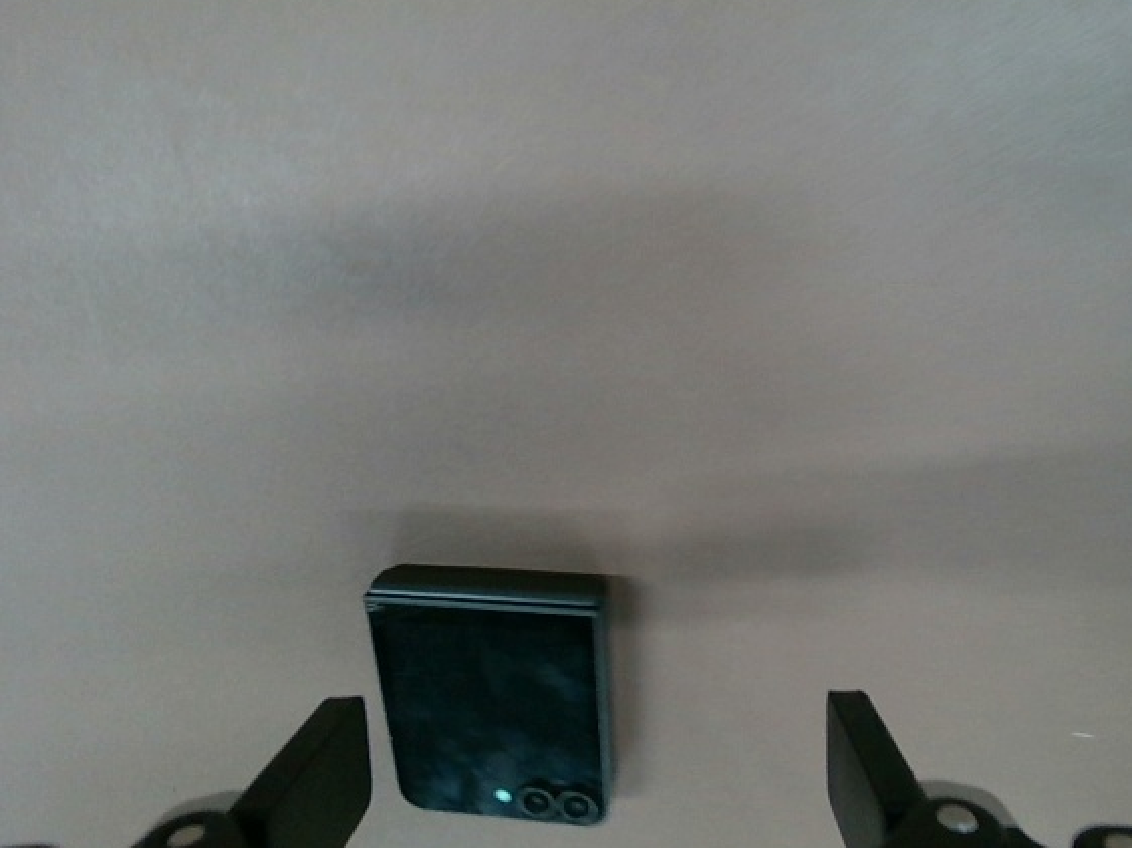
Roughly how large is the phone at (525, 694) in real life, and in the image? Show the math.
Physical span ≈ 7.0 cm
Opposite edges: (383, 694), (609, 694)
Span in pixels = 609 - 383 = 226 px
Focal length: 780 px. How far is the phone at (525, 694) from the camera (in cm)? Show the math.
Distance = focal length · physical span / span in pixels = 780 · 7.0 / 226 = 24.2 cm
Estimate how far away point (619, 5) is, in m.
0.182
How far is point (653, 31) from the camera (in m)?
0.182
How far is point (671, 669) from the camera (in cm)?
23.8
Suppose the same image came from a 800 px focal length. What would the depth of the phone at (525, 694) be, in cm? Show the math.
Distance = focal length · physical span / span in pixels = 800 · 7.0 / 226 = 24.8 cm
